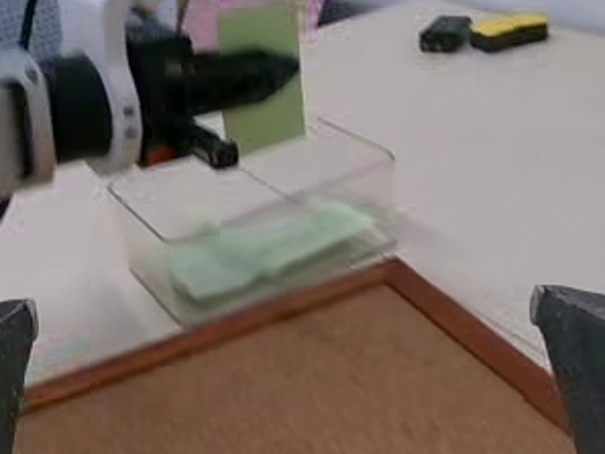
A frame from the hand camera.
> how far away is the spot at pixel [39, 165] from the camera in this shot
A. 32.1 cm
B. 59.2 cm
A
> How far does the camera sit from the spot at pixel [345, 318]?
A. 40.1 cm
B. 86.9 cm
A
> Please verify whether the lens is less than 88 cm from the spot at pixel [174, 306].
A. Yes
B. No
A
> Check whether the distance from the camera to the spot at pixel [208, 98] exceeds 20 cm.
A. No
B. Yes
B
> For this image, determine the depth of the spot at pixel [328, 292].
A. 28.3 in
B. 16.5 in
B
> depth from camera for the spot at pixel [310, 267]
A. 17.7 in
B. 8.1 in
A
